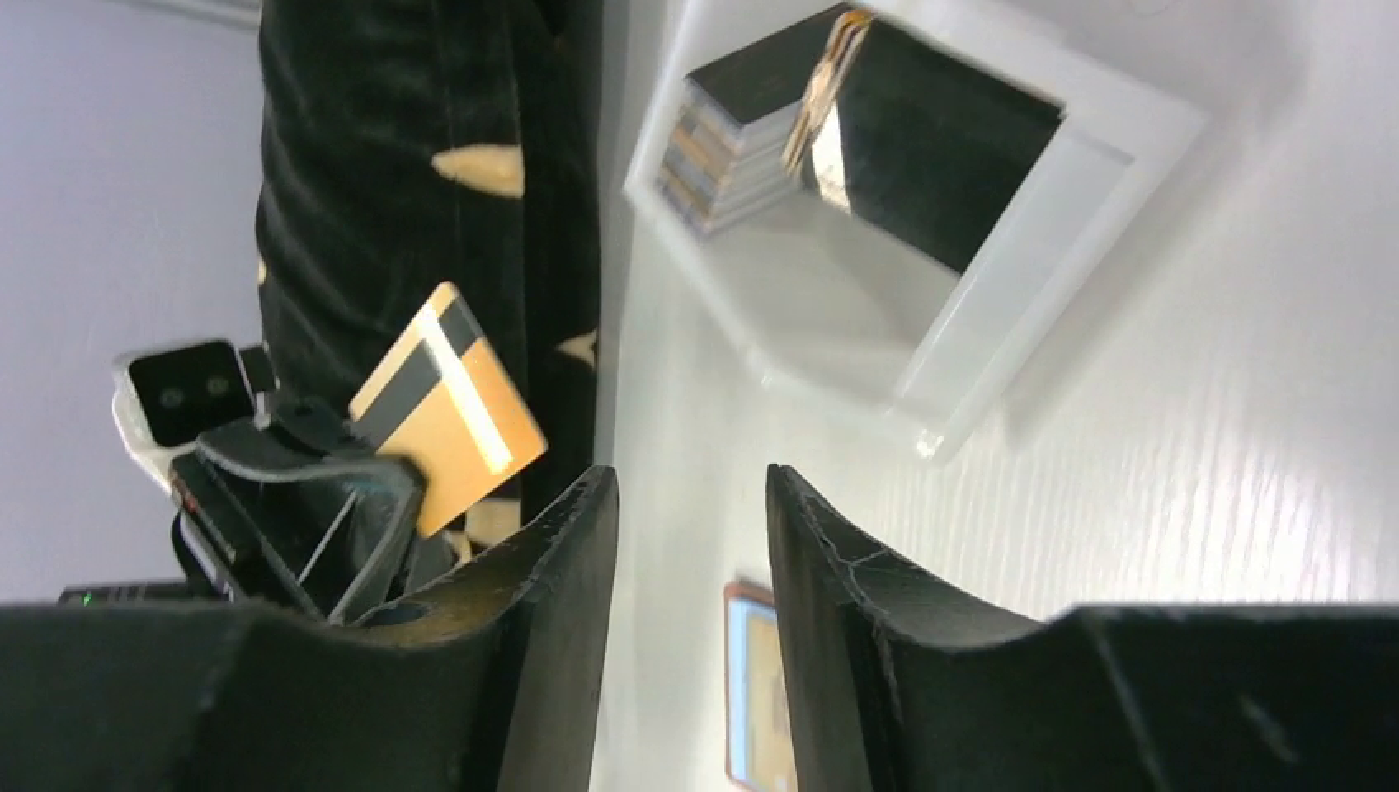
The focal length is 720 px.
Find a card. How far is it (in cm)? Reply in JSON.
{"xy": [439, 411], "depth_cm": 21.0}
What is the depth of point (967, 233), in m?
0.225
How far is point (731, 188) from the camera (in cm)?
26.8
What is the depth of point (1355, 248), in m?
0.166
